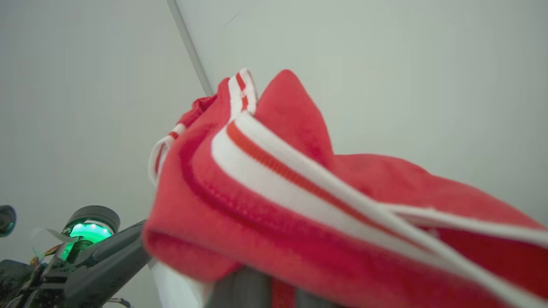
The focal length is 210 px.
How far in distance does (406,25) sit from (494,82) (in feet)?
0.55

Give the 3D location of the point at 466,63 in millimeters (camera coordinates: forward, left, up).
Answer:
(335, -317, 145)

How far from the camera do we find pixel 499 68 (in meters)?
0.31

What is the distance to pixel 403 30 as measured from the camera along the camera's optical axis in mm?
367

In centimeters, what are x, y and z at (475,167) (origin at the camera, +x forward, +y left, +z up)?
(40.4, -39.7, -3.3)

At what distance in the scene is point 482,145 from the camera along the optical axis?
380 mm

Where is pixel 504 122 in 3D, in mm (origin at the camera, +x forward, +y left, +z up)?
(346, -398, 49)

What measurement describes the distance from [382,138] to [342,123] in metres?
0.10

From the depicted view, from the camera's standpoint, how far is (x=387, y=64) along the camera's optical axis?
1.345 ft

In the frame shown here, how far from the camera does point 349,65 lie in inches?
17.76

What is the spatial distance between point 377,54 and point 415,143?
0.21 metres

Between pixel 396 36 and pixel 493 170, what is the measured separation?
31.7cm

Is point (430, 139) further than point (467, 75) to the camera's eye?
Yes

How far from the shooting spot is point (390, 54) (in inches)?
15.68

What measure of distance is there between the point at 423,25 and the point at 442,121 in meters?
0.18

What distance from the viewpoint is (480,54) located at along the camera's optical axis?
0.32m

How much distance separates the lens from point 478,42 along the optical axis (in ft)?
1.03

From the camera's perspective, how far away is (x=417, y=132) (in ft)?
1.44

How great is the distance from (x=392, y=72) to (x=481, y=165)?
0.25 meters
